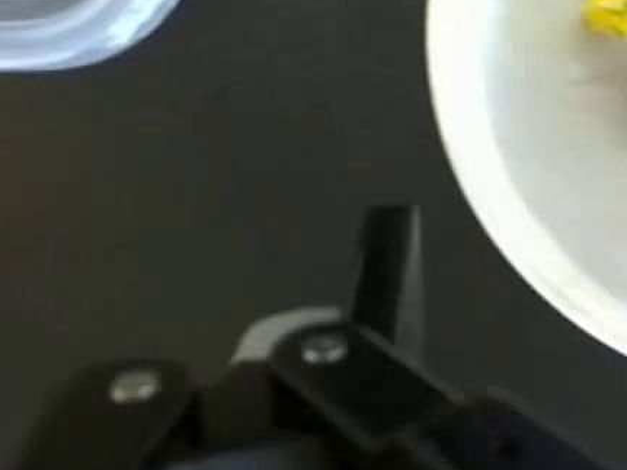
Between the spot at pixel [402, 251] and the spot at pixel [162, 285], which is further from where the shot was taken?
the spot at pixel [162, 285]

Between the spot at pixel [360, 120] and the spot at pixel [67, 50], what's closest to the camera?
the spot at pixel [67, 50]

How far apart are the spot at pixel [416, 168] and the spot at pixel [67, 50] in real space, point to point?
10.1cm

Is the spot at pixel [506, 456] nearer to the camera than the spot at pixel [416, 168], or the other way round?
the spot at pixel [506, 456]

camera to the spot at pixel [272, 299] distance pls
32.7cm

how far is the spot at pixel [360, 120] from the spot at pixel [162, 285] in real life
8.4cm

